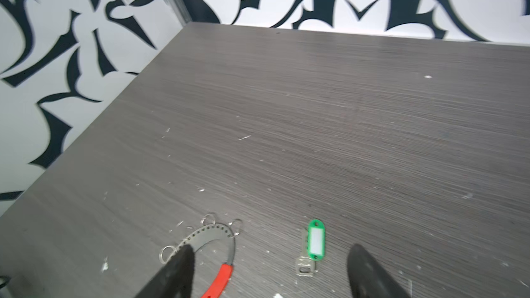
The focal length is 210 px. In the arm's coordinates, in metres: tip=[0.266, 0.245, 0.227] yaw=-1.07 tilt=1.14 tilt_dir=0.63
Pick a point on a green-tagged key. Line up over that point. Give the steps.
Green-tagged key: at (316, 240)
Where the gripper would land: (315, 287)
Gap right in the image: about 0.007 m
Gap up in the image: about 0.049 m
Image right, in the arm's axes = (cos(yaw), sin(yaw)) = (cos(-1.07), sin(-1.07)) = (0.480, -0.877)
Image up, in the arm's axes = (-sin(yaw), cos(yaw)) = (0.877, 0.480)
Move = gap right * image right + gap up * image up = 0.007 * (0.480, -0.877) + 0.049 * (0.877, 0.480) = (0.046, 0.017) m
Target = tip + move = (0.266, 0.245) + (0.046, 0.017) = (0.312, 0.262) m
Length of the move = sqrt(0.046^2 + 0.017^2) = 0.049 m
Lined up to begin with (within 0.02 m)? 0.049 >= 0.02, so no
